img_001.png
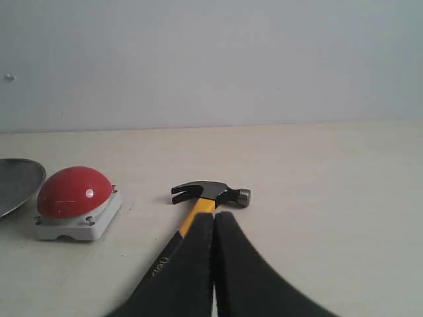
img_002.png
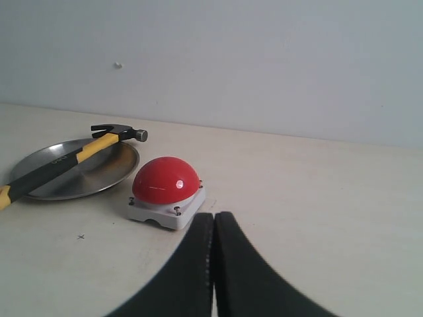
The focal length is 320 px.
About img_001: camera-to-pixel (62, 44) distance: 66 centimetres
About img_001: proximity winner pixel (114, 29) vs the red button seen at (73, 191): the red button seen at (73, 191)
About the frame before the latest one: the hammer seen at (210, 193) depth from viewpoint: 45 centimetres
